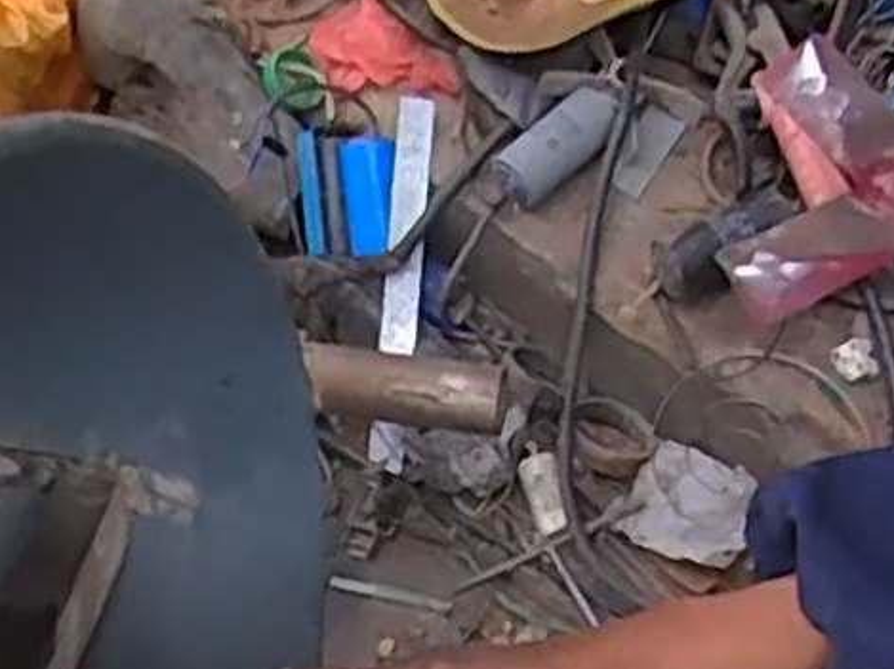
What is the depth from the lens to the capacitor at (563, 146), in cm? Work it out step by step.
Opposite edges: (504, 191), (617, 95)
Real size across the view ≈ 12.1 cm
Size in the image = √((617 − 504)² + (191 − 95)²) = 148 px
Focal length ≈ 1280 px
Depth = focal length × real size ÷ size in the image = 1280 × 12.1 ÷ 148 = 104.6 cm
